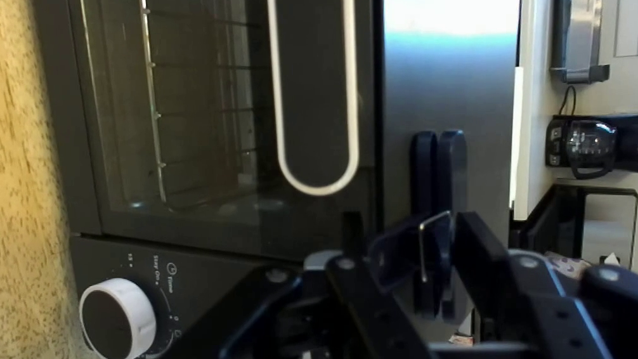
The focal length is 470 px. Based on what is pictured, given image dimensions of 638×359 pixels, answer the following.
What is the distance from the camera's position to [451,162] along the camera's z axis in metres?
0.183

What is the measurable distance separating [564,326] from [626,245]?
189.2cm

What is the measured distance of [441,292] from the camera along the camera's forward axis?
0.619 ft

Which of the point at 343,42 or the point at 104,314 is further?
the point at 104,314

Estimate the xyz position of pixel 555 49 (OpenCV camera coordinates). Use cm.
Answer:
(73.7, -40.6, 144.0)

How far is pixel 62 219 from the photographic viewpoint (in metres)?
0.280

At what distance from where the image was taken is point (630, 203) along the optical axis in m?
1.626

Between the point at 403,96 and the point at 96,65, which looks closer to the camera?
the point at 403,96

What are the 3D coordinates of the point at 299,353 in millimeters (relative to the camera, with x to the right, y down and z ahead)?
(-5, 46, 122)

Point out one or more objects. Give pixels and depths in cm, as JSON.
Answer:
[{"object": "clip", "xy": [451, 191], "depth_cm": 18.3}]

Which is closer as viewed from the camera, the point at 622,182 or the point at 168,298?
the point at 168,298

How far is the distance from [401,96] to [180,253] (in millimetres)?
127

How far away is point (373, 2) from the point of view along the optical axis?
0.162m

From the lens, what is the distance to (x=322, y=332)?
0.396 ft

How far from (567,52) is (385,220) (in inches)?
59.84

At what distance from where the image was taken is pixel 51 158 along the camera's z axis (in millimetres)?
273

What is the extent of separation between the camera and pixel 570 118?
5.066ft

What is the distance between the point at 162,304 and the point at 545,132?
1485 millimetres
